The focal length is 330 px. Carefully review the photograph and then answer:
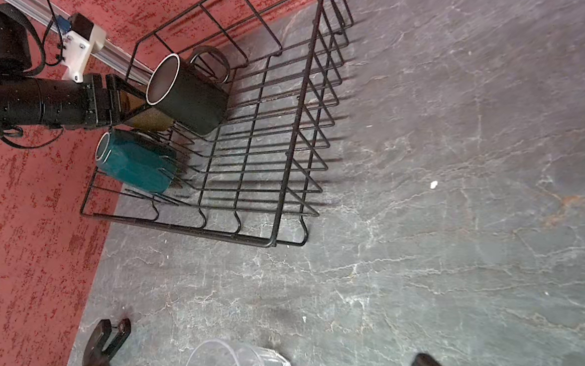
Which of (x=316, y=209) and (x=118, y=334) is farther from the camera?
(x=118, y=334)

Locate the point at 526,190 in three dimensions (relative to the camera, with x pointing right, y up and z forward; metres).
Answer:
(0.184, -0.006, 0.292)

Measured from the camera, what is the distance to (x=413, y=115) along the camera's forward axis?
1.212 feet

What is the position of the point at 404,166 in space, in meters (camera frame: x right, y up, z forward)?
(0.111, 0.016, 0.357)

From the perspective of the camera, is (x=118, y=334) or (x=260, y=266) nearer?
(x=260, y=266)

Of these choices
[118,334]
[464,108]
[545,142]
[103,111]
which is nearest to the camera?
[545,142]

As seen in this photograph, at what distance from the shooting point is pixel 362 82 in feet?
1.39

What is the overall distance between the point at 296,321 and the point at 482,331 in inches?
6.80

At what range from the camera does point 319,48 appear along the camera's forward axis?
48.7 cm

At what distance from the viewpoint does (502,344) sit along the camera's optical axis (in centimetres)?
26.8

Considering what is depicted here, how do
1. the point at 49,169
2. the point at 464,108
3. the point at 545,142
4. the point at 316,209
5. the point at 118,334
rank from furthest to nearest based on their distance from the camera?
1. the point at 49,169
2. the point at 118,334
3. the point at 316,209
4. the point at 464,108
5. the point at 545,142

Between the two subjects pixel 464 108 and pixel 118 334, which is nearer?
pixel 464 108

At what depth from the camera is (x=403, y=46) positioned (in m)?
0.41

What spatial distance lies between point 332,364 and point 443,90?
0.28m

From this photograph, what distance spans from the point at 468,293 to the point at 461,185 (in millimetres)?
87

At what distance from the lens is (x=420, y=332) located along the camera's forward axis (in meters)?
0.30

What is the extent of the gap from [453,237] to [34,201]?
757 mm

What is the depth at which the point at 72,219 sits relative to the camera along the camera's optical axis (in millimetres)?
703

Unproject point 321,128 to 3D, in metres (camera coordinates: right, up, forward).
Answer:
(0.034, 0.064, 0.437)

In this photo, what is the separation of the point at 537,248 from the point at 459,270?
55 mm

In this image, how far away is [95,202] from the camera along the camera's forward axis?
0.74 metres

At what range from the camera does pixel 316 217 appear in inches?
15.40

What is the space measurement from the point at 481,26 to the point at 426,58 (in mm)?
53
